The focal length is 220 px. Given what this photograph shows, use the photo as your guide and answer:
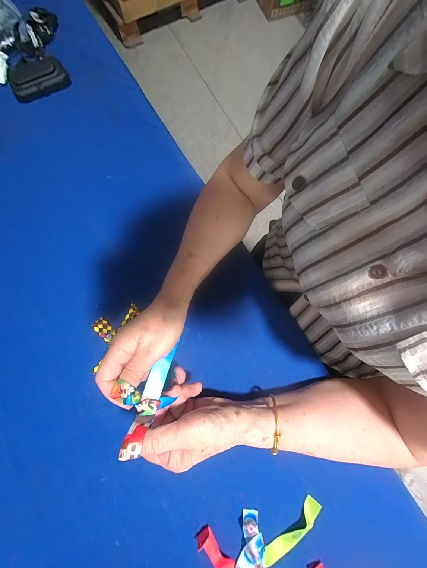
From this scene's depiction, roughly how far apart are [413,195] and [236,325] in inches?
10.28

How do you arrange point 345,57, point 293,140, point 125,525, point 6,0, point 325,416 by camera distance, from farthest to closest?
1. point 6,0
2. point 125,525
3. point 325,416
4. point 293,140
5. point 345,57

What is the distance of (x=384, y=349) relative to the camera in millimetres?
183

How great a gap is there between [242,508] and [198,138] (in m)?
1.579

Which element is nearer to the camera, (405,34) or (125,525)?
(405,34)

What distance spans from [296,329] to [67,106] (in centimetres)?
61.0

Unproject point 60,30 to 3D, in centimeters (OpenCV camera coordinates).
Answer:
(-33.6, -55.7, 47.8)

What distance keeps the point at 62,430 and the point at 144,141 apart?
0.516 meters

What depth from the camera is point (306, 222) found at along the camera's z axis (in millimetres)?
211

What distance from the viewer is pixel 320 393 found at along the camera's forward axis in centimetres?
28.9

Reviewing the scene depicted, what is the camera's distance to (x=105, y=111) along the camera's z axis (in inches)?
16.86

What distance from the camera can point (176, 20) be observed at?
1621mm

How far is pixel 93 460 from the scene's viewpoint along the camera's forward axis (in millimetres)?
313

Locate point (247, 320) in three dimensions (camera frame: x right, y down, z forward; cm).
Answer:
(5.7, 5.9, 35.6)

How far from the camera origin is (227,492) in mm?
304

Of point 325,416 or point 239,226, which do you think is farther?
point 239,226

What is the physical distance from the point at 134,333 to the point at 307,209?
0.223 meters

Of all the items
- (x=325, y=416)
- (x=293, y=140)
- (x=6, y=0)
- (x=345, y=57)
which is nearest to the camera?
(x=345, y=57)

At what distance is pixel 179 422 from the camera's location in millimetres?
233

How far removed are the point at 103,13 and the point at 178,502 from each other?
2311mm

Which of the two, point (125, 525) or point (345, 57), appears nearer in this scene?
point (345, 57)

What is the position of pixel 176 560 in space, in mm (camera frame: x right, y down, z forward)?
(-50, 368, 286)

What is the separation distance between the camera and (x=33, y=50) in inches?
17.52
